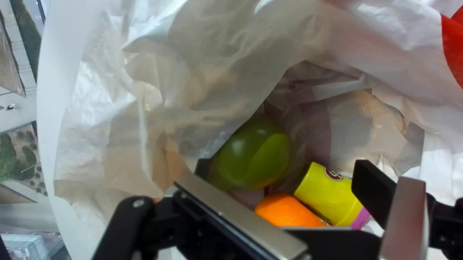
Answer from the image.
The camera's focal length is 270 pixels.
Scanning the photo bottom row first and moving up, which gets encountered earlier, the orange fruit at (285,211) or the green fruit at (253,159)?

The orange fruit

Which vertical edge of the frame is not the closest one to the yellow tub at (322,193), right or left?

Left

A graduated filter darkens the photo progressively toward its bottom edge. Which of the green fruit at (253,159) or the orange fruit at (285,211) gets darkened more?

The orange fruit

